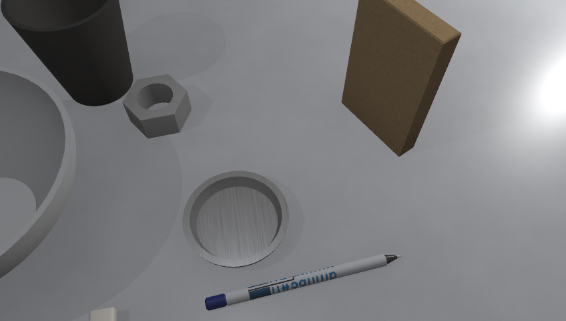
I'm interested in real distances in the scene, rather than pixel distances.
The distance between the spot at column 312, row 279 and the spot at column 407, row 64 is 13.2 centimetres.
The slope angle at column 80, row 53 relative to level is 82 deg.
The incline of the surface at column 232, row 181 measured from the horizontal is 72 deg.
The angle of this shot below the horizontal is 56 deg.
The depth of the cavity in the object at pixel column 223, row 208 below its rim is 0.8 centimetres.
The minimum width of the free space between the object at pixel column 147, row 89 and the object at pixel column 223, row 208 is 5.2 centimetres.
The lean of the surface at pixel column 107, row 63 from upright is 8 deg.
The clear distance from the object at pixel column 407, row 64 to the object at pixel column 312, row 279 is 7.2 centimetres.
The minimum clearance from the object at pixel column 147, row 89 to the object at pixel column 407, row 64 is 11.1 centimetres.
